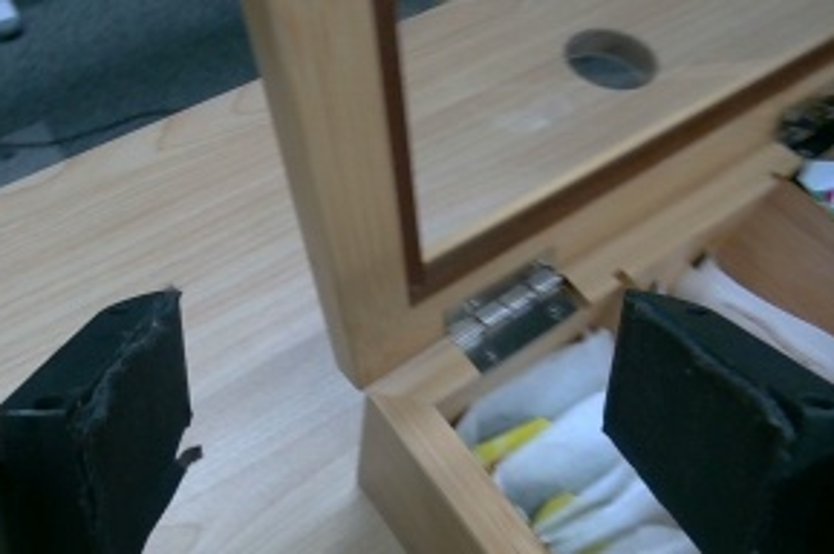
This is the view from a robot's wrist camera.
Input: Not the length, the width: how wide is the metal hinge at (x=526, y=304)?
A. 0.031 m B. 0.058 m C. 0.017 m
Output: C
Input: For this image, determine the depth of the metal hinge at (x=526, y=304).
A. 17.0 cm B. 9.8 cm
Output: A
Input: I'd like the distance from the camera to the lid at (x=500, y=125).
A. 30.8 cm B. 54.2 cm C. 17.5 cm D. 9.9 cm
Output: A
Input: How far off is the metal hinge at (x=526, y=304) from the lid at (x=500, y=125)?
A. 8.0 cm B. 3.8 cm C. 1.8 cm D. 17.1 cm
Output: D
